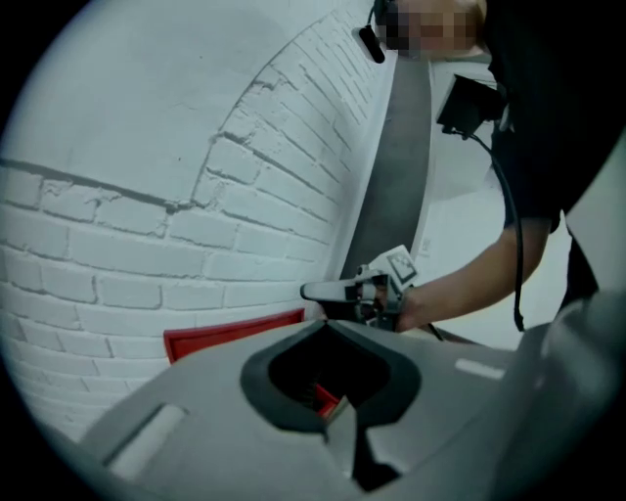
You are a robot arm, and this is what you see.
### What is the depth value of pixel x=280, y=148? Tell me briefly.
Estimated at 26.1 centimeters.

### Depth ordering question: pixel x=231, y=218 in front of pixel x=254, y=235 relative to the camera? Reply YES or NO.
YES.

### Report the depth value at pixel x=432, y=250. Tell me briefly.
Depth: 234.9 centimeters.

